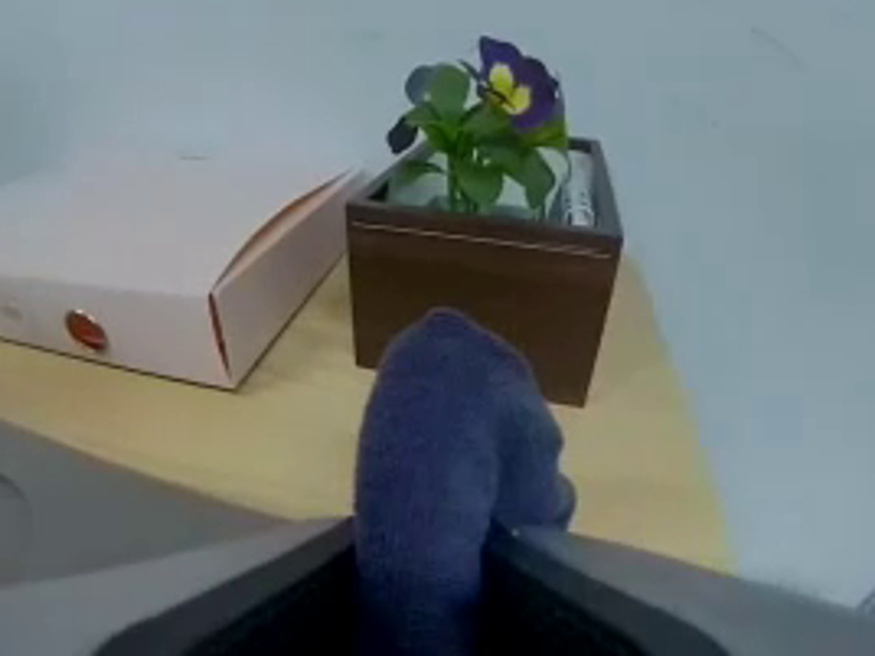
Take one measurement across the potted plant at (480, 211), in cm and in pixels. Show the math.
Real size ≈ 12.6 cm
Opposite edges: (365, 189), (621, 239)
Size in the image = √((621 − 365)² + (239 − 189)²) = 261 px
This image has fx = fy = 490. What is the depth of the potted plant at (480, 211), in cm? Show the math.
Depth = focal length × real size / size in the image = 490 × 12.6 / 261 = 23.7 cm
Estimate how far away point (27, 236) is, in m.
0.27
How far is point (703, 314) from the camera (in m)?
0.41
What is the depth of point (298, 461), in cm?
21.2
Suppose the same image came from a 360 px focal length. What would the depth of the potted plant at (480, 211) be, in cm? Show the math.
Depth = focal length × real size / size in the image = 360 × 12.6 / 261 = 17.4 cm
